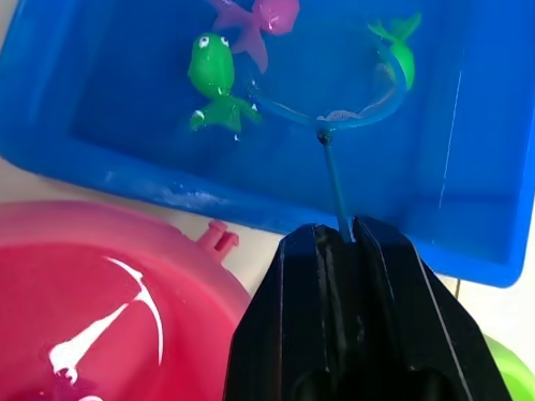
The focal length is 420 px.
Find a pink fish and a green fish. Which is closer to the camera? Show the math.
Pink fish: pixel (276, 5), depth ≈ 17.8 cm
Green fish: pixel (211, 68), depth ≈ 15.7 cm
Compare the depths: 15.7 < 17.8
Answer: green fish
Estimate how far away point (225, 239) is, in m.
0.168
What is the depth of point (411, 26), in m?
0.220
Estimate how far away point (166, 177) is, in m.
0.109
